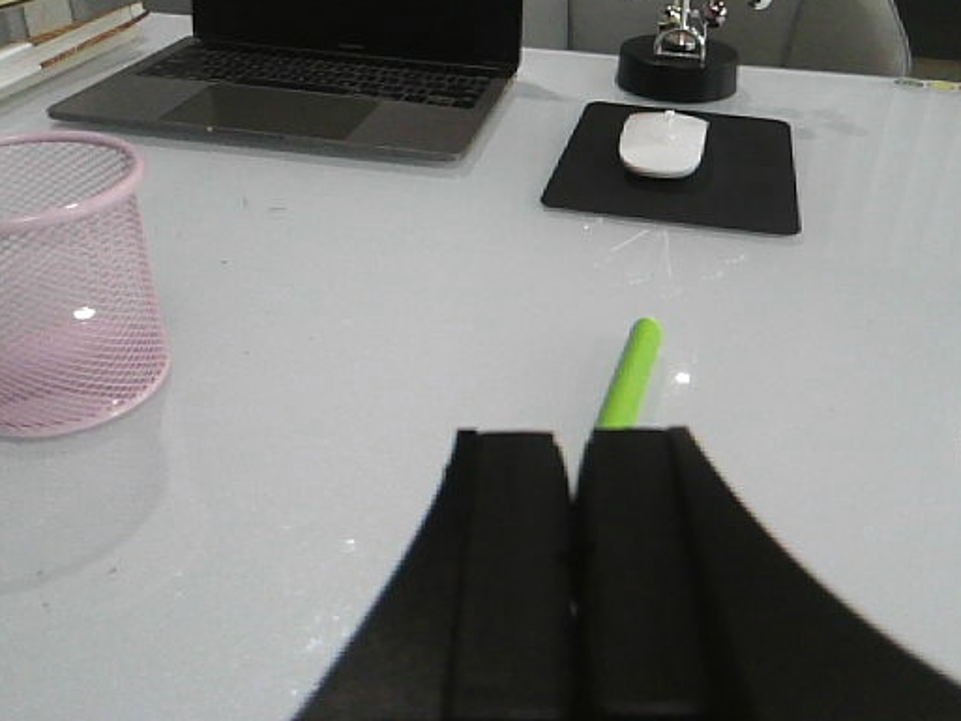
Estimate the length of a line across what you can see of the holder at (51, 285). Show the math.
Actual size ≈ 12.7 cm
Edges: (66, 133), (66, 433)
Size in pixels = 433 - 133 = 300 px
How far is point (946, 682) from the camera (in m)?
0.071
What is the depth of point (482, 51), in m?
0.811
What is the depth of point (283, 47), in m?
0.824
